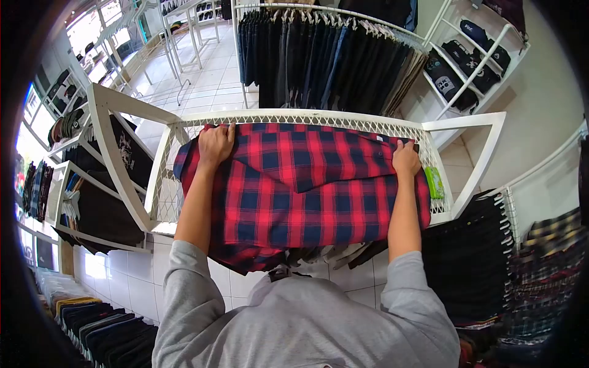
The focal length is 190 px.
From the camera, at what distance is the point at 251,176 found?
45.9 cm

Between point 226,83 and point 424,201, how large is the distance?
8.396 feet

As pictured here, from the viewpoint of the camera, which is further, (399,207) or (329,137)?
(329,137)

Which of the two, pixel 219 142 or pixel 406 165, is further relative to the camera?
pixel 406 165

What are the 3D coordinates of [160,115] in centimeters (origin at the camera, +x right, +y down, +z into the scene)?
(-46.6, -21.8, 44.7)

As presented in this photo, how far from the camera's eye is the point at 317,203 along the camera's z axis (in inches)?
17.96

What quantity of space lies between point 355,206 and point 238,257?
319 millimetres

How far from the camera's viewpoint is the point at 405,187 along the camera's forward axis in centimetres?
45.2

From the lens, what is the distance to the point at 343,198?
47.3 cm

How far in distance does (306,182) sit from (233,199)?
0.181m

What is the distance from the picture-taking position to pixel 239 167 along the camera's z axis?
0.455 meters

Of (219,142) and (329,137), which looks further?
(329,137)

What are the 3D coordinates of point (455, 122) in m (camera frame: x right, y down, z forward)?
(0.521, -0.209, 0.476)

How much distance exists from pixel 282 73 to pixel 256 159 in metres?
1.131

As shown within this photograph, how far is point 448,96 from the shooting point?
103.7 centimetres

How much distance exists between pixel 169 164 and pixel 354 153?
1.774ft

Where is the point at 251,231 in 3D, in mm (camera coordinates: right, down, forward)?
(-130, 117, 431)

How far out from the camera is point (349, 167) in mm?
470

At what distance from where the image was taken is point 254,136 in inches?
18.97

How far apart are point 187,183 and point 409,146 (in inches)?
24.68

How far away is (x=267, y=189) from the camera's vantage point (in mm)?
451
